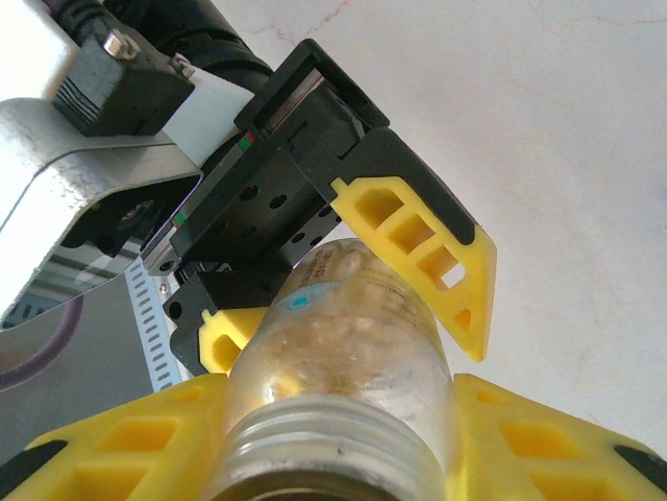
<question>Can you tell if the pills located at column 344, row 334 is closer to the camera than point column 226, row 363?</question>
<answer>Yes</answer>
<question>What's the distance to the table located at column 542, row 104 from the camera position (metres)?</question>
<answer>About 0.324 metres</answer>
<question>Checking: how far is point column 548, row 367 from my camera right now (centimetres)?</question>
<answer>About 29.2 centimetres</answer>
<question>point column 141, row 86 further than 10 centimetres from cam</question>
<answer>No</answer>
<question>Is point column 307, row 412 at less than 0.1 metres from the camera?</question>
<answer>Yes</answer>
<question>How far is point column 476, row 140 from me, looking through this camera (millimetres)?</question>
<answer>About 340 millimetres</answer>
